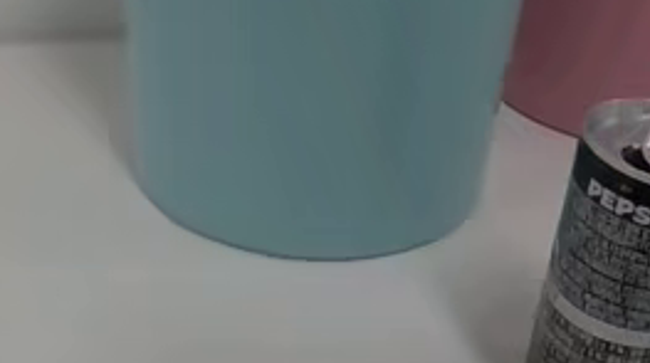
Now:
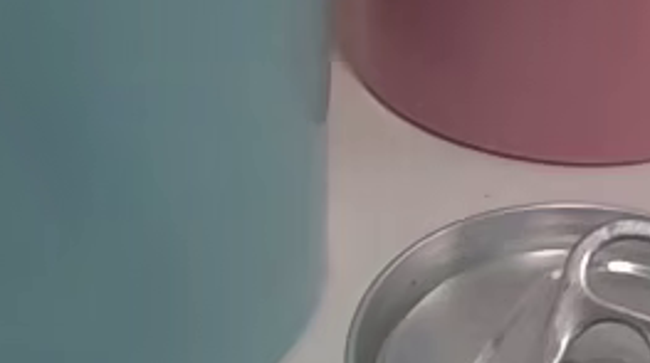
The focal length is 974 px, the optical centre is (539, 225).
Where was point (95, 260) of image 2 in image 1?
[416, 133]
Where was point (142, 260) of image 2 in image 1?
[433, 138]
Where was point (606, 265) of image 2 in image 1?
out of view
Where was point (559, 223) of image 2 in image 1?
out of view
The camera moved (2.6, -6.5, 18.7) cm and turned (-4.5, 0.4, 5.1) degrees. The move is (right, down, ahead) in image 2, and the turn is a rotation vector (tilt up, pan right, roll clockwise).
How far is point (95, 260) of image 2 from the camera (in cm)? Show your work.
Same point in image 1: (416, 133)
Lens distortion: small
Without the rotation = (416, 133) rotated by (4.5, -0.4, -5.1) degrees = (397, 67)
Shift in x = 397 − 95 = 302 px
Pixels from centre = 397 − 539 = -142 px
Depth = (focal length × move right − pixels from centre × move ahead) ÷ shift = (974 × 2.6 − (-142) × 18.7) ÷ 302 = (2532.4 − (-2655.4)) ÷ 302 = 5187.8 ÷ 302 = 17.2 cm
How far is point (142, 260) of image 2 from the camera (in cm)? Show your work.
Same point in image 1: (433, 138)
Lens distortion: small
Without the rotation = (433, 138) rotated by (4.5, -0.4, -5.1) degrees = (414, 70)
Shift in x = 414 − 142 = 272 px
Pixels from centre = 414 − 539 = -125 px
Depth = (focal length × move right − pixels from centre × move ahead) ÷ shift = (974 × 2.6 − (-125) × 18.7) ÷ 272 = (2532.4 − (-2337.5)) ÷ 272 = 4869.9 ÷ 272 = 17.9 cm
